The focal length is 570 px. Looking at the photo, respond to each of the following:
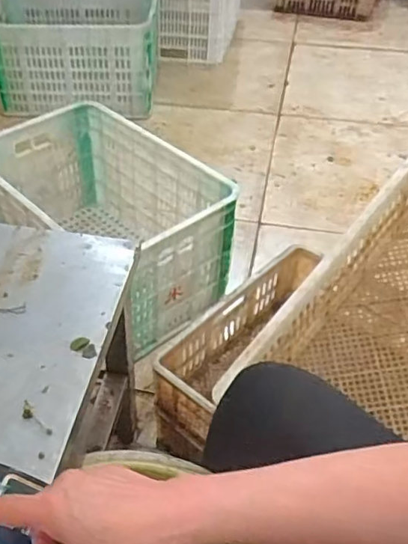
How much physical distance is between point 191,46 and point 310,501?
2.326 m

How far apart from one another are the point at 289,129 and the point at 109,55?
2.149 ft

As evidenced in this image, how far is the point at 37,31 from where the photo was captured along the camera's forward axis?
1900 mm

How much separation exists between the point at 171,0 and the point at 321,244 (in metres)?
1.265

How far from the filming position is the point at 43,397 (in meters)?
0.566

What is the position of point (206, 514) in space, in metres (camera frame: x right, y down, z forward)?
(0.002, 0.150, 0.341)

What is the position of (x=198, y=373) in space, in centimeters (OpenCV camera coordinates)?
(-1.1, 18.4, 102.4)

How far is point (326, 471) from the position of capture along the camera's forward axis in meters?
0.361

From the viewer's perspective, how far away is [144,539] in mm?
339

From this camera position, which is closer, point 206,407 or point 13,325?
point 13,325

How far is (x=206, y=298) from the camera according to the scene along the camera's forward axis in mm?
1321

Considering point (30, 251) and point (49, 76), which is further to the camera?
point (49, 76)

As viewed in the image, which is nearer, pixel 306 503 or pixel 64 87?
pixel 306 503

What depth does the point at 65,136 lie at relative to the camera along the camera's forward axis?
148.2 centimetres

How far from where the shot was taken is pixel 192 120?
6.894 feet

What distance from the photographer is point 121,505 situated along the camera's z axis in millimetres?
348

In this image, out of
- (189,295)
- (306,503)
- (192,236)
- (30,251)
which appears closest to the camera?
(306,503)

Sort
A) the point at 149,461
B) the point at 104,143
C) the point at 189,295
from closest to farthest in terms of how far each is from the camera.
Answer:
the point at 149,461 < the point at 189,295 < the point at 104,143

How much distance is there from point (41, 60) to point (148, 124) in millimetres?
418

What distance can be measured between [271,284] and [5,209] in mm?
596

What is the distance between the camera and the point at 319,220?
166.4 centimetres

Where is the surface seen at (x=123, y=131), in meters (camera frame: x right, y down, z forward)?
(-0.194, -0.331, 1.400)

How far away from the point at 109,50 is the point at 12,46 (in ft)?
1.123
